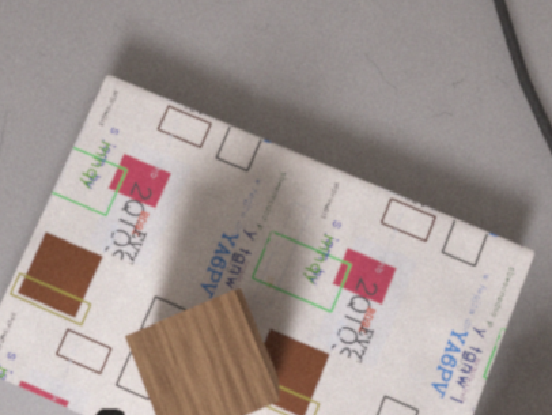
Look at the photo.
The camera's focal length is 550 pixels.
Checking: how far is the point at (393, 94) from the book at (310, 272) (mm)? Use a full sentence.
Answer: As the crow flies, the point at (393, 94) to the book at (310, 272) is 87 mm.
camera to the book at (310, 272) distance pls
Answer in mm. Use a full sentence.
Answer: The book at (310, 272) lies at roughly 217 mm from the camera.
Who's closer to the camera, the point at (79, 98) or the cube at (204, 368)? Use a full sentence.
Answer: Looking at the point at (79, 98) and the cube at (204, 368), the camera sits closer to the cube at (204, 368).
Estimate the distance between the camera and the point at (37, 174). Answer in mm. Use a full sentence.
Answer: Seen from the camera, the point at (37, 174) lies at a depth of 237 mm.
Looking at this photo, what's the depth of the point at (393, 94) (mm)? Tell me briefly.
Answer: The point at (393, 94) is at a depth of 242 mm.
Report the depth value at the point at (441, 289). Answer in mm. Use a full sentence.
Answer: Relative to the camera, the point at (441, 289) sits at a depth of 217 mm.
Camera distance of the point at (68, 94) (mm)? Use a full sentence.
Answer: Seen from the camera, the point at (68, 94) lies at a depth of 242 mm.
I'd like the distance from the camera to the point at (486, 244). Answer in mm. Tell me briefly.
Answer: The point at (486, 244) is at a depth of 219 mm.
